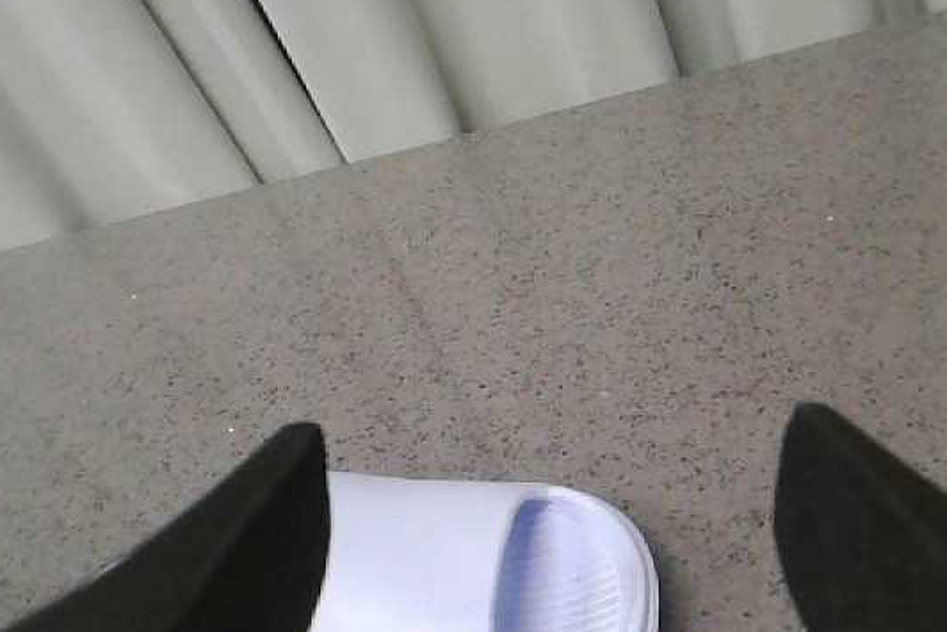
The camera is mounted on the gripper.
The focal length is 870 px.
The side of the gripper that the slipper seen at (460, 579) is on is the left.
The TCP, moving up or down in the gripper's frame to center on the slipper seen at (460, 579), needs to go 13 cm down.
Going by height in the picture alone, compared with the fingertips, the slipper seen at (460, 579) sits lower.
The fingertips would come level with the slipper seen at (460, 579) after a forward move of 13 cm.
